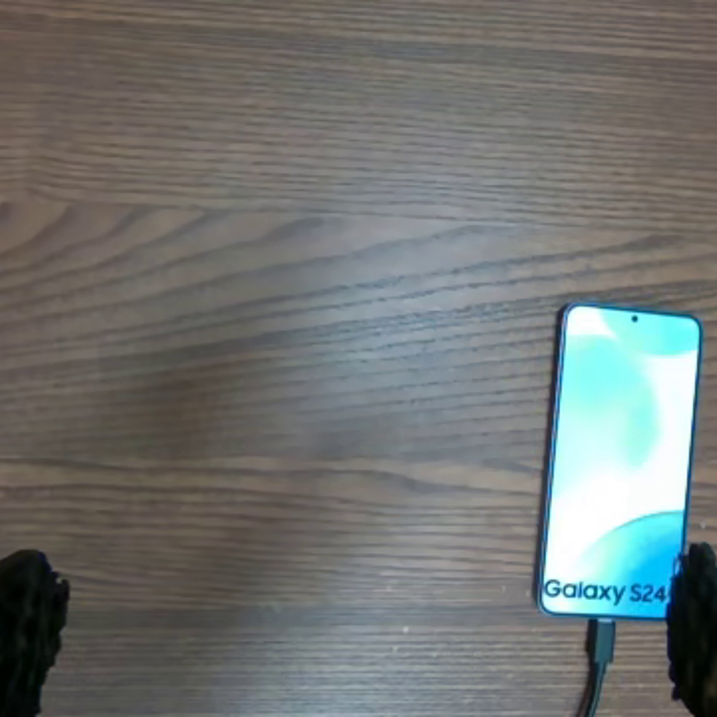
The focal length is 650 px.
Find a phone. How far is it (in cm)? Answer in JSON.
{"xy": [622, 425], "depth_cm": 33.0}
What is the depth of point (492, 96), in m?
0.333
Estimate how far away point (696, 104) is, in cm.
34.5
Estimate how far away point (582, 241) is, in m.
0.337
